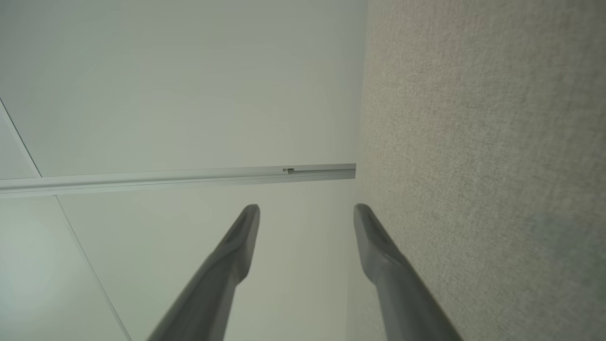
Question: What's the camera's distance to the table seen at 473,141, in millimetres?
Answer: 143 millimetres

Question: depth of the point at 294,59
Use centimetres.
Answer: 61.3 centimetres

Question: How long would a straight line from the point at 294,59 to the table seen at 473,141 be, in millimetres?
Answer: 578 millimetres

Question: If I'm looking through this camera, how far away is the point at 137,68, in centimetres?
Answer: 59.6 centimetres

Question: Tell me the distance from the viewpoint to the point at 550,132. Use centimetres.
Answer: 10.0 centimetres

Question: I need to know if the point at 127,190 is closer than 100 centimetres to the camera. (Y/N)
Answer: Y

